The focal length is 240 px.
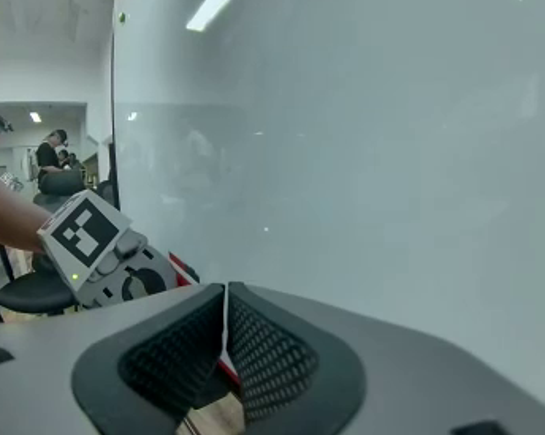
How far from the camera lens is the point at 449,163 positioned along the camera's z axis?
0.079m

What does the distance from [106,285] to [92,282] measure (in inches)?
0.68

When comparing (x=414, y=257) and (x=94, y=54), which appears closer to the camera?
(x=414, y=257)

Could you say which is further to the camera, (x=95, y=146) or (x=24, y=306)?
(x=95, y=146)

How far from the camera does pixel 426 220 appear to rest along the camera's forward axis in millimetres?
91

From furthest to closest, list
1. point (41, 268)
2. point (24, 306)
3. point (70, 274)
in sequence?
1. point (41, 268)
2. point (24, 306)
3. point (70, 274)

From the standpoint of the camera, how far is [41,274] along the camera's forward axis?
47.45 inches

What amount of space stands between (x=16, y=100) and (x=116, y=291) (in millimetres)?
3919

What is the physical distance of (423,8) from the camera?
0.212 ft

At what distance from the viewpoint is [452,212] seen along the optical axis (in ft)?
0.270

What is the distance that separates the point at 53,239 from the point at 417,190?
26.5cm

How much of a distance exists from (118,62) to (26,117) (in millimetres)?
3830

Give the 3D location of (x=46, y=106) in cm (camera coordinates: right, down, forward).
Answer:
(-331.2, -152.7, 232.9)

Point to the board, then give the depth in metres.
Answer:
[439,83], 0.073 metres

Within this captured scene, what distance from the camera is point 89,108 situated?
2.570 meters

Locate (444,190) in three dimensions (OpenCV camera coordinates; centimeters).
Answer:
(6.5, -0.8, 8.3)

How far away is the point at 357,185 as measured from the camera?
0.362ft

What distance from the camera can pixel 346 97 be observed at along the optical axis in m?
0.101
